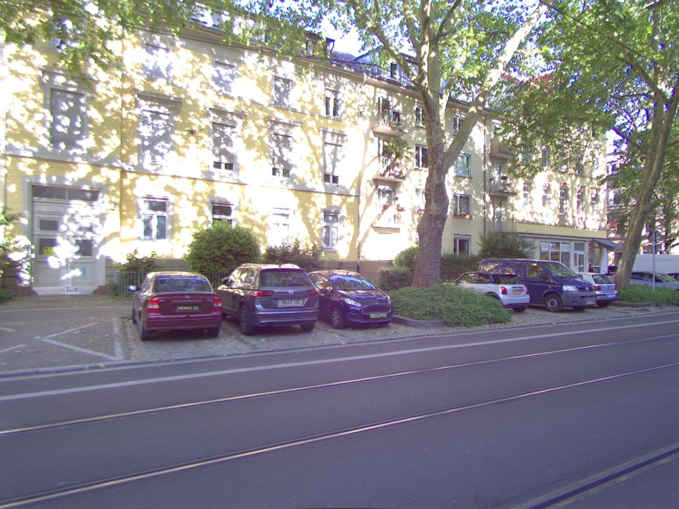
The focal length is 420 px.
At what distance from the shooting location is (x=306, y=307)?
9.89 metres

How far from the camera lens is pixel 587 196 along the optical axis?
37304mm

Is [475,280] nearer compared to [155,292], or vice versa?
[155,292]

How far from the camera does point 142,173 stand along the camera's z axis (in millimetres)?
19256

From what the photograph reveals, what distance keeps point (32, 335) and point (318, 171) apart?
16986mm

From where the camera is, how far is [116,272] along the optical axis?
16.3 m

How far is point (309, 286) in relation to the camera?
1013cm

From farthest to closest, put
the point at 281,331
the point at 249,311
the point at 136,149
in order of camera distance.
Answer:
the point at 136,149 > the point at 281,331 > the point at 249,311

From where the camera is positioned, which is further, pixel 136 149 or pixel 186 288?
pixel 136 149

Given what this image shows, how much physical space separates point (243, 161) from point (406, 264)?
10.1m

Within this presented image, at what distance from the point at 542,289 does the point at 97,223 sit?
1830 cm

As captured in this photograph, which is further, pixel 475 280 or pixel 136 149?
pixel 136 149

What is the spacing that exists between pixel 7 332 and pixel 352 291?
7.80 meters

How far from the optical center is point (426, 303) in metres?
11.9

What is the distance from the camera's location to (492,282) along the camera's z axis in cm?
1478

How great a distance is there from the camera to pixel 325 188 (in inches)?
940

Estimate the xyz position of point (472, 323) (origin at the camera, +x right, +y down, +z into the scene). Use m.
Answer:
(3.78, 1.87, 11.78)

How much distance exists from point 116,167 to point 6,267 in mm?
5505

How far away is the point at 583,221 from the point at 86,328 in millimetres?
38956

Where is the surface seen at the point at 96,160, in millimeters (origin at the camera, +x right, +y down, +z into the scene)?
(-10162, -3772, 17686)

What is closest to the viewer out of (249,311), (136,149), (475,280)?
(249,311)

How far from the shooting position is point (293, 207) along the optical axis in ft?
75.3

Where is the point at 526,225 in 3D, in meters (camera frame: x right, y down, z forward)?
(14.92, -2.23, 32.96)
